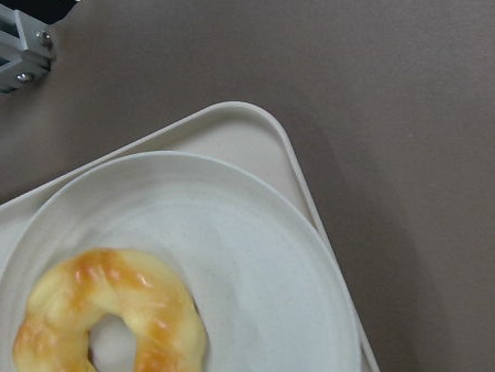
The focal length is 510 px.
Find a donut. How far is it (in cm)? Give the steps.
Pixel: (124, 283)
Endpoints: (17, 336), (206, 336)
Span in the image = 206 − 17 = 189 px
Real span ≈ 10.0 cm
Distance from the camera = focal length × real span / span in the image = 510 × 10.0 / 189 = 27.0 cm
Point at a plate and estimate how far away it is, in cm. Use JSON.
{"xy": [262, 276], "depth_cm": 26.2}
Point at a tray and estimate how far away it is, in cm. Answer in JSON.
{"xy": [237, 133], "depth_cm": 28.0}
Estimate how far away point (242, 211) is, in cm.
27.1
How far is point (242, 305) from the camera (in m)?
0.263
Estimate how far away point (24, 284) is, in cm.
28.3
